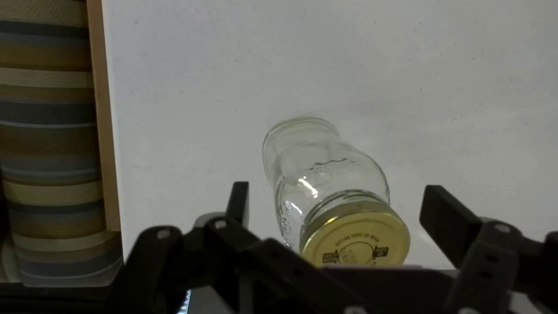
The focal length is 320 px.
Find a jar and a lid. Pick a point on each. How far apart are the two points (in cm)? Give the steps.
Jar: pixel (327, 167), depth ≈ 21.4 cm
Lid: pixel (355, 237), depth ≈ 18.2 cm
Offset in the image plane ≈ 4.1 cm
Depth offset = 21.4 − 18.2 = 3.2 cm
Distance = √(offset in the image plane² + depth offset²) = √(4.1² + 3.2²) = 5.2 cm
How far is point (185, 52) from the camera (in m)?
0.299
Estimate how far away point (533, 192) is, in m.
0.409
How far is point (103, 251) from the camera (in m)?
0.420
